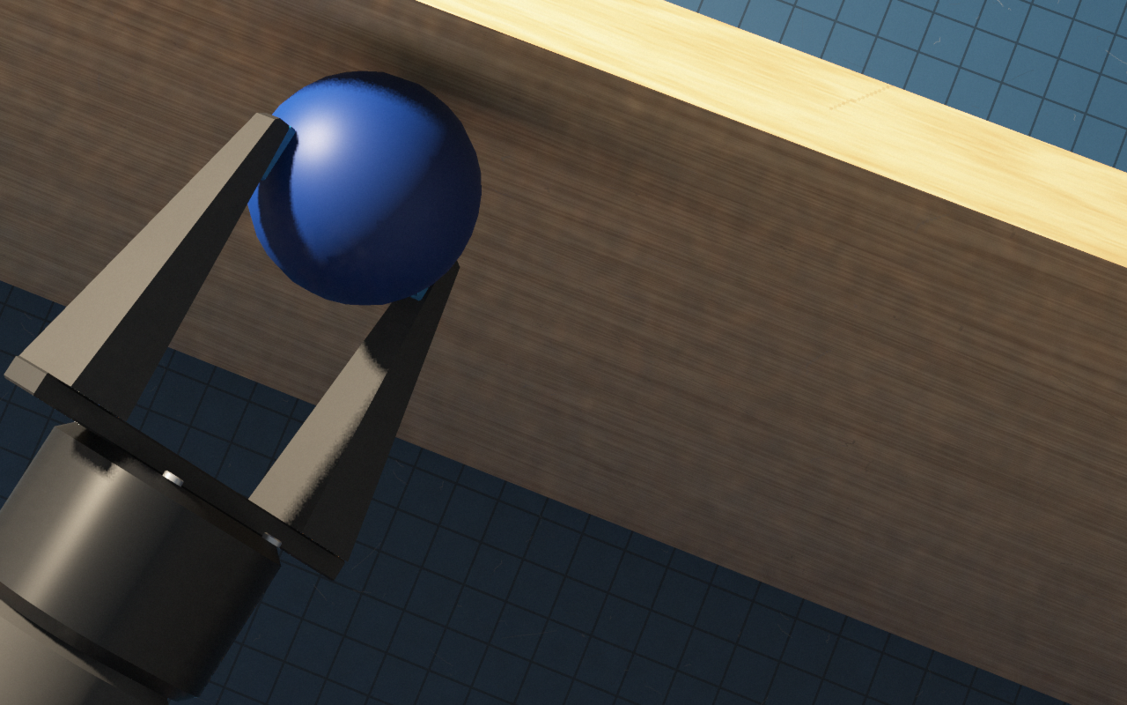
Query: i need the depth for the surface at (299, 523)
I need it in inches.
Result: 23.6 inches
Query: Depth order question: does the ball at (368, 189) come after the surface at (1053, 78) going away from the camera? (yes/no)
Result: no
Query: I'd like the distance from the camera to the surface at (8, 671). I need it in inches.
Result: 21.7 inches
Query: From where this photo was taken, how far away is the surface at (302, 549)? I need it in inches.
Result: 23.8 inches
